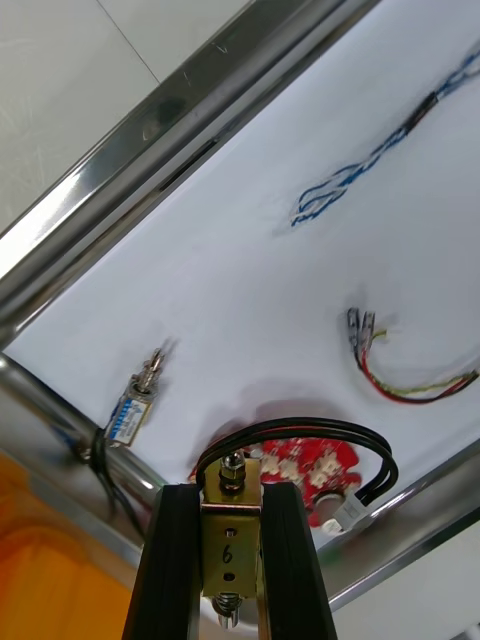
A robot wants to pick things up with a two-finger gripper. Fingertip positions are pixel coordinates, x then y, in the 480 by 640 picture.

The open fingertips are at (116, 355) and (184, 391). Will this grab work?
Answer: No

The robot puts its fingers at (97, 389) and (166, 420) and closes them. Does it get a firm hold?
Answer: Yes

